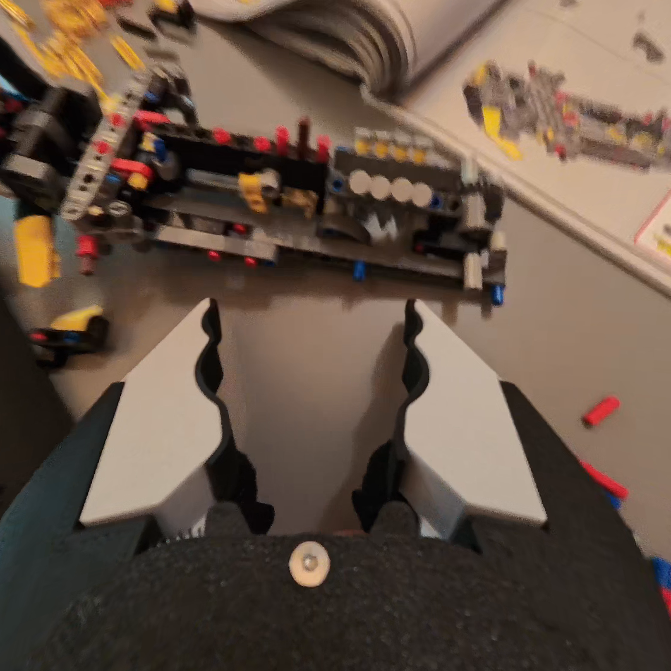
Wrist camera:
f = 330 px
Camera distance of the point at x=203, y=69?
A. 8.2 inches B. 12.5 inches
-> A
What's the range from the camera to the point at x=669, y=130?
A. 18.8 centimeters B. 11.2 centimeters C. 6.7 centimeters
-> A
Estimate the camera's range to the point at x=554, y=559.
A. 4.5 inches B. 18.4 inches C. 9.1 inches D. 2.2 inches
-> D
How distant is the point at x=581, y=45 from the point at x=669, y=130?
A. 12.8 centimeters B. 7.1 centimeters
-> B
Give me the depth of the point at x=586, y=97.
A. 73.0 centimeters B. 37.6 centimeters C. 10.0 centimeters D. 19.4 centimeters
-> D
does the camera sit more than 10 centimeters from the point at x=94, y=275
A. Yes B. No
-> A
